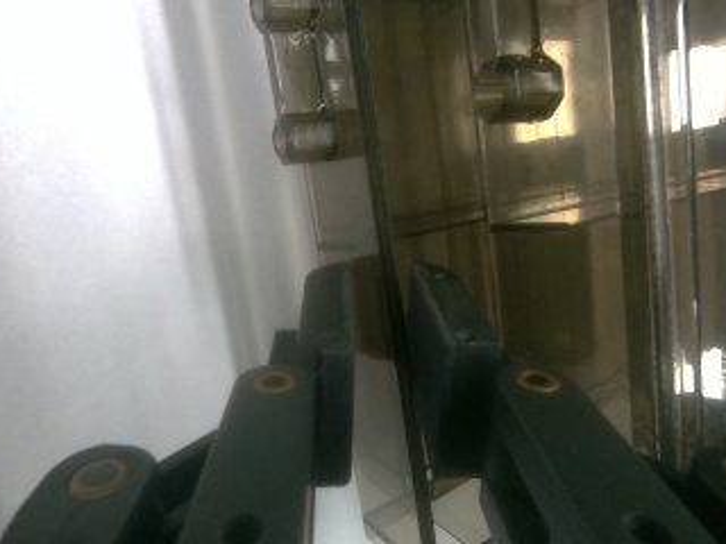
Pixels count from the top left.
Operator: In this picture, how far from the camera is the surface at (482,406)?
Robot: 75 mm
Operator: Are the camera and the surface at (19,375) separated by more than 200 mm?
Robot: No
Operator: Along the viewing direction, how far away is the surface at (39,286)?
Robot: 121 mm
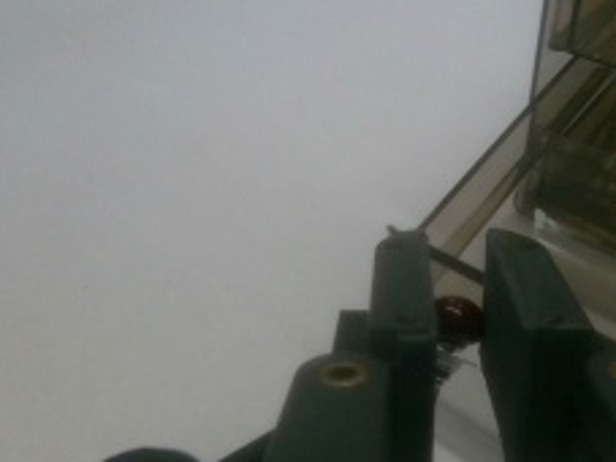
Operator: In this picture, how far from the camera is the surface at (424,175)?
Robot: 249 mm
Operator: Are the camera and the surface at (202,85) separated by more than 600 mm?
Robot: No
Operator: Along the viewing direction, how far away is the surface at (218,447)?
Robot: 178 mm
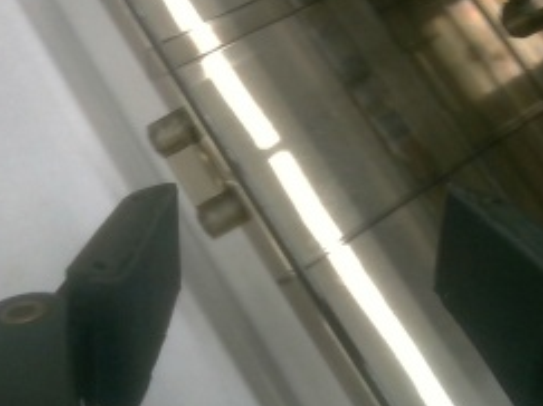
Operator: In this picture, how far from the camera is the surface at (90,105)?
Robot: 171 mm
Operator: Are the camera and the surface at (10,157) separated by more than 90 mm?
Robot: Yes
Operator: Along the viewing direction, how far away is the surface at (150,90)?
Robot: 179 mm
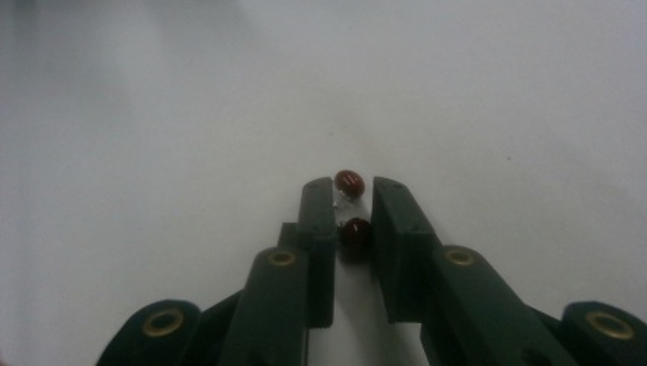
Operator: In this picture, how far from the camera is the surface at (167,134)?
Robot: 139 mm
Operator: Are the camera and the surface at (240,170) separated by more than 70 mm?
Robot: Yes
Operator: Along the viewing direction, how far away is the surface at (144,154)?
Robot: 134 mm
